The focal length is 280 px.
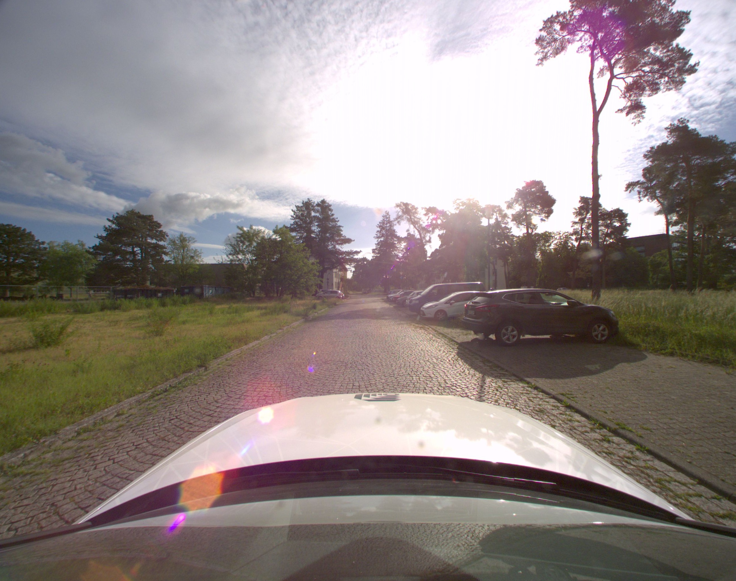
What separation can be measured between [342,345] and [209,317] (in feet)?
34.6

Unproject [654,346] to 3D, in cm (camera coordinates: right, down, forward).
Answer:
(693, 140, 680)

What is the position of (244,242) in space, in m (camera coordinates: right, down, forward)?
(-16.86, -6.02, 36.18)

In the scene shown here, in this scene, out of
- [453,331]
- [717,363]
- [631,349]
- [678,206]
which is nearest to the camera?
[717,363]

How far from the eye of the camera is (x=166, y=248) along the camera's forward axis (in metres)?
60.0

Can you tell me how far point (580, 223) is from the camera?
63.1 metres

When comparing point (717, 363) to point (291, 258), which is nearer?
point (717, 363)

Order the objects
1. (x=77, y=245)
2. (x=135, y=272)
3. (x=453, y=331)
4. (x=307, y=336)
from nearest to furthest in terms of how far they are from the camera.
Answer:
(x=307, y=336) → (x=453, y=331) → (x=135, y=272) → (x=77, y=245)

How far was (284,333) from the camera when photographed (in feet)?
34.5

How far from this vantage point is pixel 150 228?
62975 mm

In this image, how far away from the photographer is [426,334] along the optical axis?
32.4ft

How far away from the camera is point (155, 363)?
18.2 ft

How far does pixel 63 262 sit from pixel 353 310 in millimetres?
76080

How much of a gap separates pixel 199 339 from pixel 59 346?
3.54 metres

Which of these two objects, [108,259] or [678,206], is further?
[108,259]

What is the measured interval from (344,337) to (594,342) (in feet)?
23.9

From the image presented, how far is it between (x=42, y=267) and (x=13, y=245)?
1291 centimetres

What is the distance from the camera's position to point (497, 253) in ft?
232

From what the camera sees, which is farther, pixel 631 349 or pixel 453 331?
pixel 453 331

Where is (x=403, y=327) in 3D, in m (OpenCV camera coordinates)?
(1.25, 1.57, 11.34)

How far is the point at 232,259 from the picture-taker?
1385 inches

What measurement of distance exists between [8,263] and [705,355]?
9780cm

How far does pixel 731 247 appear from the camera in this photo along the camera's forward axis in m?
68.8
